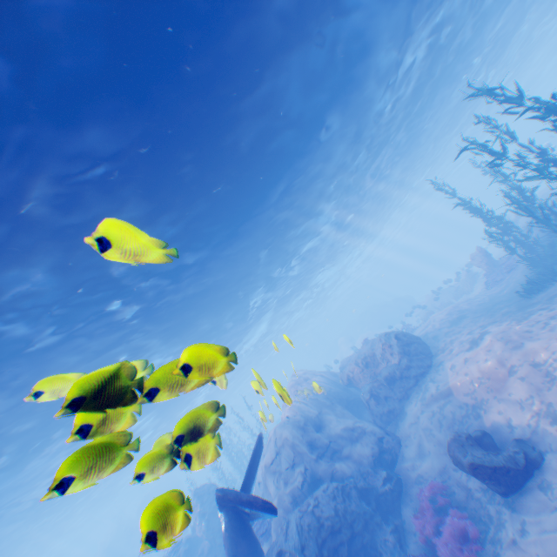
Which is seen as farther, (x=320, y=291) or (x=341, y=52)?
(x=320, y=291)

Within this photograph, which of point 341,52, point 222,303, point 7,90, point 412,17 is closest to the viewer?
point 7,90

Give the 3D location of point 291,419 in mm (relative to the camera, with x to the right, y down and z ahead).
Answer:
(686, 7693, 15148)

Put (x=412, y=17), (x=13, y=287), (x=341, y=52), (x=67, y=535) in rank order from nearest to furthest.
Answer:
(x=13, y=287) → (x=341, y=52) → (x=412, y=17) → (x=67, y=535)

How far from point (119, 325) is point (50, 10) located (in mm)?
11977

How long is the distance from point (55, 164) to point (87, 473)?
26.1ft

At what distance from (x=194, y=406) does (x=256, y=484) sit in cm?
2698

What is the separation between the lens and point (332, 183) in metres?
19.2

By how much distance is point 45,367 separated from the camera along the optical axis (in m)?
12.3

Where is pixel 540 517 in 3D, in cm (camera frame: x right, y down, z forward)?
(636, 581, 678)

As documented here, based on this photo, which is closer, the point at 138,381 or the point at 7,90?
the point at 138,381

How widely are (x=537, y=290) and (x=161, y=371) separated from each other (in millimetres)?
17269

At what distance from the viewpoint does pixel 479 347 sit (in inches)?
449

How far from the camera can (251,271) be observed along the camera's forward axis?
20.4 metres

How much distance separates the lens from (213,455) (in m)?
3.46

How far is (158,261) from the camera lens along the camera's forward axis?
234 centimetres

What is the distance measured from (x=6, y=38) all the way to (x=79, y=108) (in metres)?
1.56

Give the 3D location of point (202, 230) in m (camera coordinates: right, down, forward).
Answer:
(-3.58, -2.27, 13.08)

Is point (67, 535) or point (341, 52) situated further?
point (67, 535)

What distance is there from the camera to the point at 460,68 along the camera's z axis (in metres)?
20.4

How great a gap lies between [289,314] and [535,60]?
44619 mm

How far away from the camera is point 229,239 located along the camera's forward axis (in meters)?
15.3

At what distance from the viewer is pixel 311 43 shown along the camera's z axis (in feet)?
32.3
